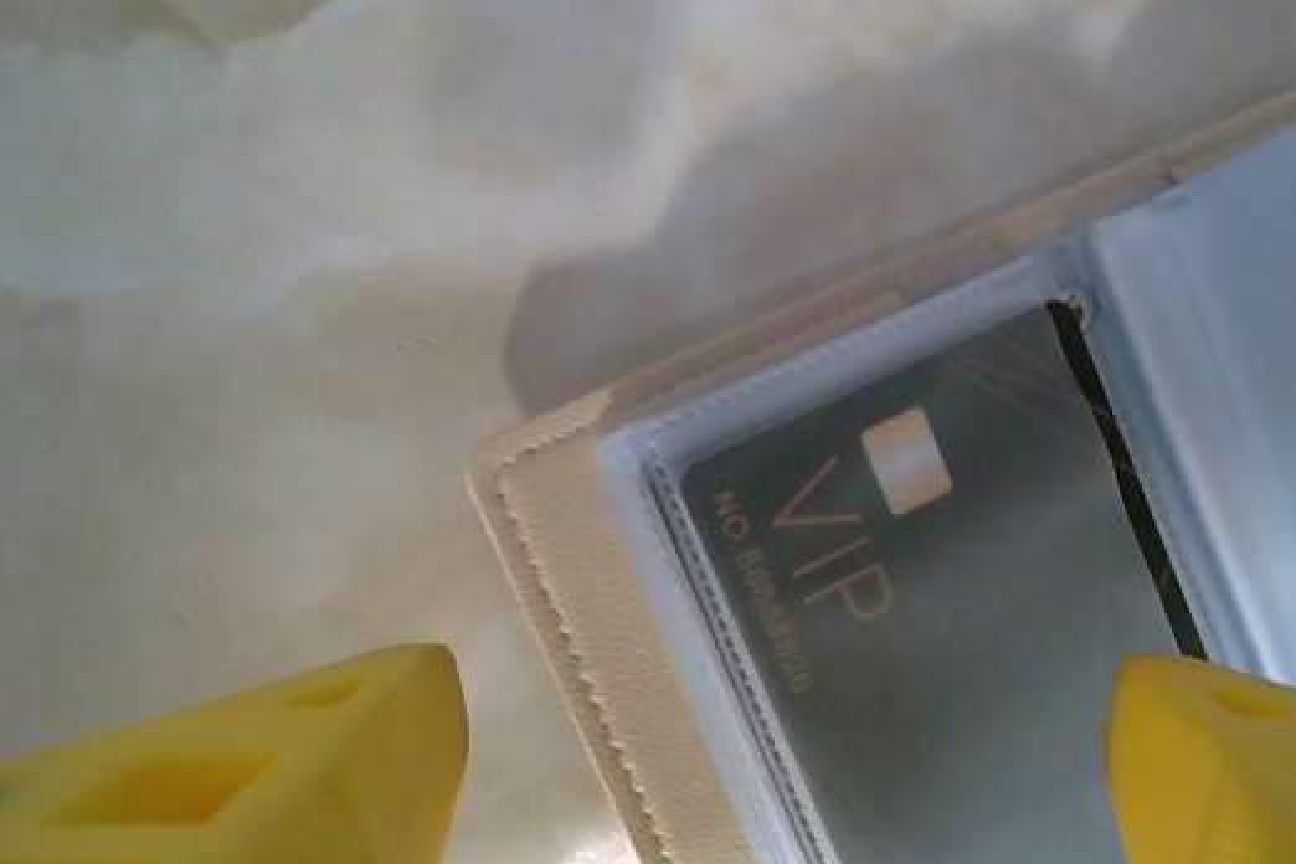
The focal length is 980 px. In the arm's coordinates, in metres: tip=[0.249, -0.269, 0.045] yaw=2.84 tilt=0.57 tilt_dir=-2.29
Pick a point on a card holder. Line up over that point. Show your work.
Card holder: at (584, 584)
Going straight down, the gripper lands at: (740, 647)
Offset right in the picture ≈ -0.018 m
Offset up in the picture ≈ 0.006 m
Picture right, in the arm's axes = (cos(yaw), sin(yaw)) = (cos(2.84), sin(2.84)) = (-0.955, 0.297)
Picture up, in the arm's axes = (-sin(yaw), cos(yaw)) = (-0.297, -0.955)
Move = offset right × picture right + offset up × picture up = -0.018 × (-0.955, 0.297) + 0.006 × (-0.297, -0.955) = (0.015, -0.011) m
Target = tip + move = (0.249, -0.269) + (0.015, -0.011) = (0.264, -0.280) m
Distance to move = √(0.015² + (-0.011)²) = 0.019 m
Lined up already (within 0.02 m)? 0.019 < 0.02, so yes
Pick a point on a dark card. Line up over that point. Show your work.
Dark card: at (919, 609)
Going straight down, the gripper lands at: (740, 647)
Offset right in the picture ≈ 0.022 m
Offset up in the picture ≈ 0.004 m
Picture right, in the arm's axes = (cos(yaw), sin(yaw)) = (cos(2.84), sin(2.84)) = (-0.955, 0.297)
Picture up, in the arm's axes = (-sin(yaw), cos(yaw)) = (-0.297, -0.955)
Move = offset right × picture right + offset up × picture up = 0.022 × (-0.955, 0.297) + 0.004 × (-0.297, -0.955) = (-0.022, 0.003) m
Target = tip + move = (0.249, -0.269) + (-0.022, 0.003) = (0.227, -0.266) m
Distance to move = √((-0.022)² + 0.003²) = 0.022 m
Lined up already (within 0.02 m)? 0.022 ≥ 0.02, so no
